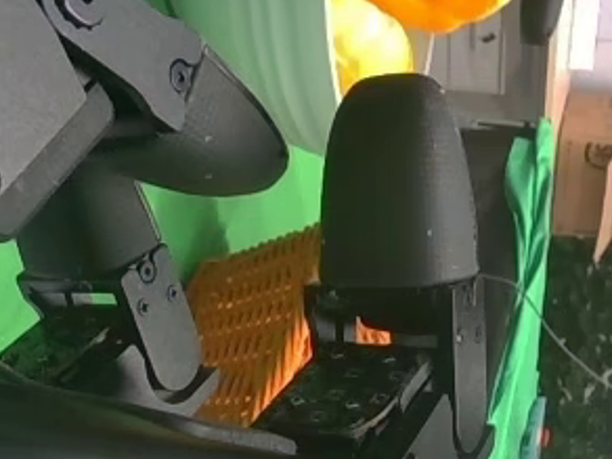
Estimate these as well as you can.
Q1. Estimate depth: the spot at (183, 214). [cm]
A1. ~41.7 cm

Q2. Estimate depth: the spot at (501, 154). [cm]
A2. ~124.1 cm

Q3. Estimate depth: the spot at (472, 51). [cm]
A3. ~205.8 cm

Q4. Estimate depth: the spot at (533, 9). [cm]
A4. ~47.8 cm

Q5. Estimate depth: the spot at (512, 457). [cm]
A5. ~147.1 cm

